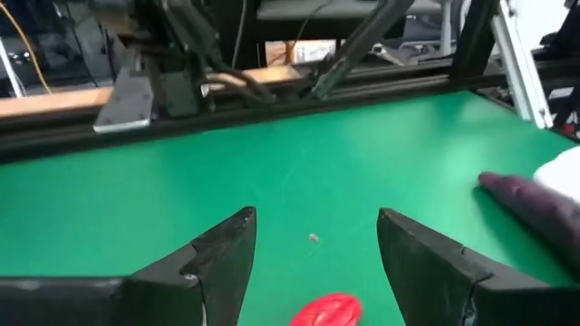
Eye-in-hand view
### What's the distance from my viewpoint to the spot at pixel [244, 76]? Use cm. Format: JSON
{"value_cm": 33.4}

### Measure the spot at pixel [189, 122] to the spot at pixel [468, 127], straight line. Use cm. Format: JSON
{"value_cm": 30.2}

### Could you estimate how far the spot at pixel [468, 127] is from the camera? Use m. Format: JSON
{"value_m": 0.322}

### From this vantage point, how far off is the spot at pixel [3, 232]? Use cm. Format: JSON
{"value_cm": 21.3}

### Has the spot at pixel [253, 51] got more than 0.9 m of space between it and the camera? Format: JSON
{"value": false}

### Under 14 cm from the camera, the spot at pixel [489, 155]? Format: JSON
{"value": false}

